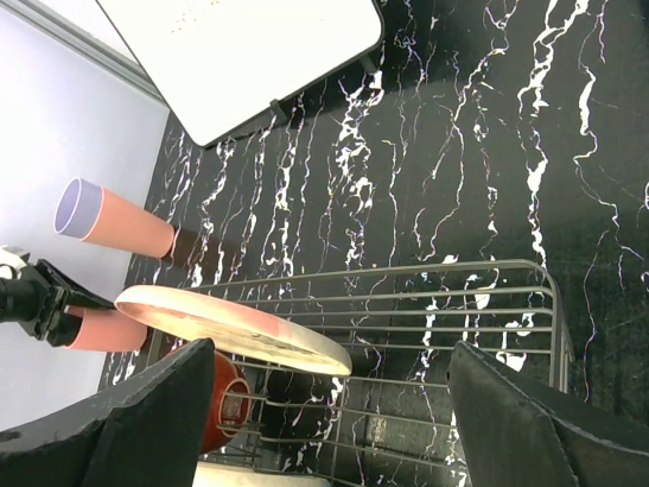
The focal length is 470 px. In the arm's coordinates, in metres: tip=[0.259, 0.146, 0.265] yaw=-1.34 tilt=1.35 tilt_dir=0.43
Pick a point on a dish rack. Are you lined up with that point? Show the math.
Dish rack: pixel (373, 430)
Going straight down, the gripper lands at: (562, 423)
Offset right in the picture ≈ -0.162 m
Offset up in the picture ≈ 0.008 m
Picture right, in the arm's axes = (cos(yaw), sin(yaw)) = (cos(-1.34), sin(-1.34)) = (0.229, -0.973)
Picture up, in the arm's axes = (-sin(yaw), cos(yaw)) = (0.973, 0.229)
Move = offset right × picture right + offset up × picture up = -0.162 × (0.229, -0.973) + 0.008 × (0.973, 0.229) = (-0.029, 0.159) m
Target = tip + move = (0.259, 0.146) + (-0.029, 0.159) = (0.230, 0.305) m
Length of the move = √((-0.029)² + 0.159²) = 0.162 m
Lined up (within 0.02 m)? 0.162 ≥ 0.02, so no
